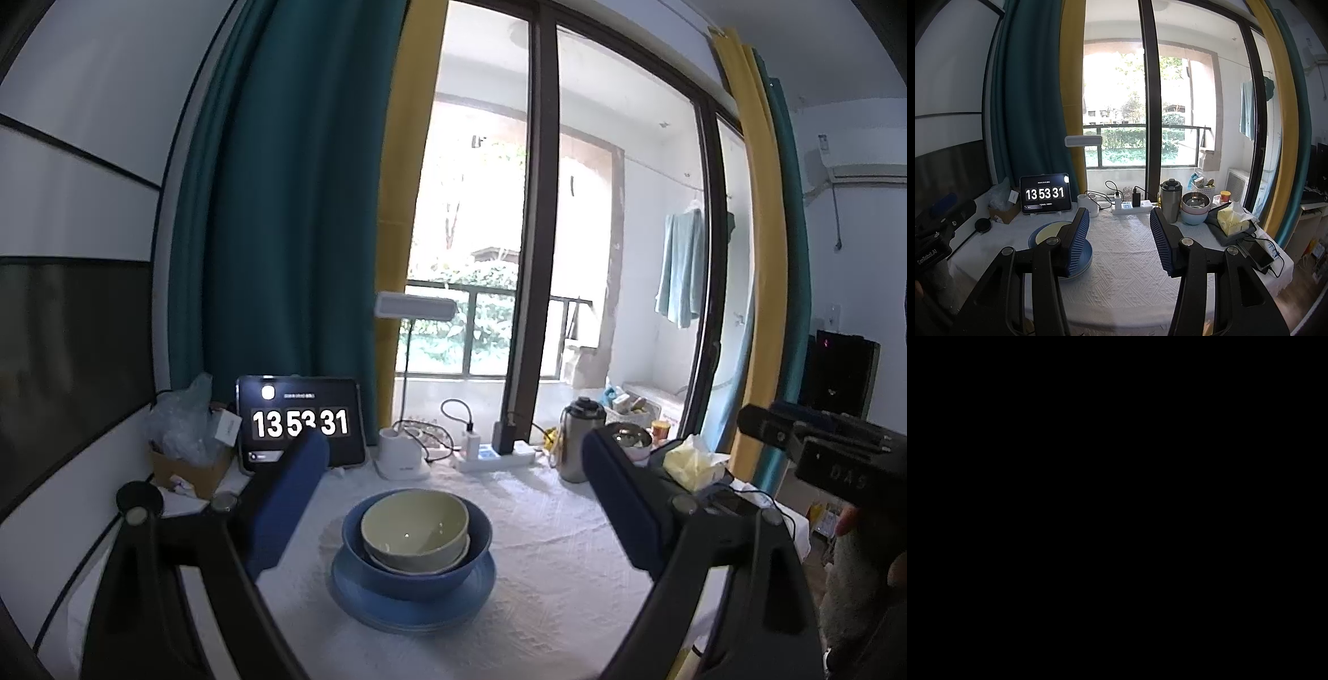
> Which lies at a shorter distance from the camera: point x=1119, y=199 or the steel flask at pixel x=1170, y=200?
Between point x=1119, y=199 and the steel flask at pixel x=1170, y=200, the one closer to the camera is the steel flask at pixel x=1170, y=200.
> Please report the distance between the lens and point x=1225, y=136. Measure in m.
Point x=1225, y=136 has a depth from the camera of 2.038 m.
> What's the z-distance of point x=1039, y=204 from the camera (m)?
The distance between the lens and point x=1039, y=204 is 0.648 m.
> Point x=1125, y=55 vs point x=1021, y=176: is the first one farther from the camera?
Yep.
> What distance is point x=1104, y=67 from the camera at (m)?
The distance from the camera to point x=1104, y=67 is 1.816 m.
